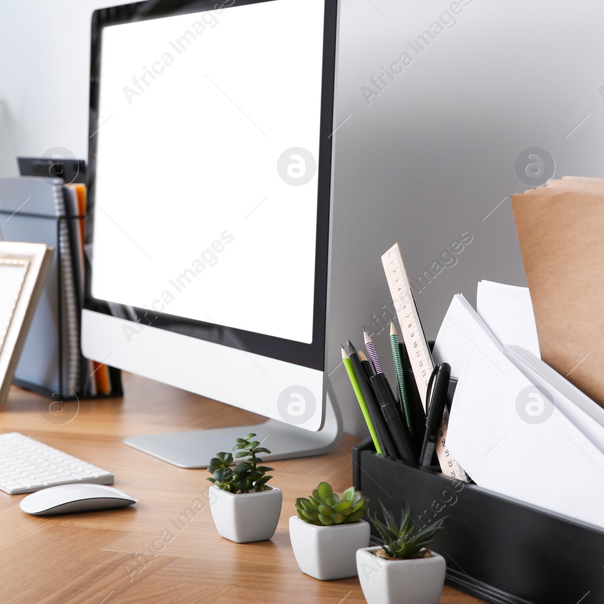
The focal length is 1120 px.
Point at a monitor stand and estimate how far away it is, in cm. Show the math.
Position in the image: (226, 436)
Edges: (127, 444), (340, 430)
Size in pixels = √((340 - 127)² + (444 - 430)²) = 213 px
Physical size ≈ 22.5 cm
Depth = focal length × physical size / size in pixels = 1120 × 22.5 / 213 = 118.3 cm
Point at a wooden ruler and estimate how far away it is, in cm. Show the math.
Position in the image: (416, 348)
Edges: (390, 249), (453, 478)
Size in pixels = √((453 - 390)² + (478 - 249)²) = 238 px
Physical size ≈ 20.0 cm
Depth = focal length × physical size / size in pixels = 1120 × 20.0 / 238 = 94.1 cm
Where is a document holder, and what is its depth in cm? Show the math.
Position in the image: (60, 321)
Edges: (28, 212), (75, 397)
Size in pixels = √((75 - 28)² + (397 - 212)²) = 191 px
Physical size ≈ 23.8 cm
Depth = focal length × physical size / size in pixels = 1120 × 23.8 / 191 = 139.6 cm
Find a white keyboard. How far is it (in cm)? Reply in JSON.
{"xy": [17, 462], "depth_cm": 109.8}
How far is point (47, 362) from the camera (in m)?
1.403
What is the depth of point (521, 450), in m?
0.828
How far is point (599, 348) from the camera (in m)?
0.839
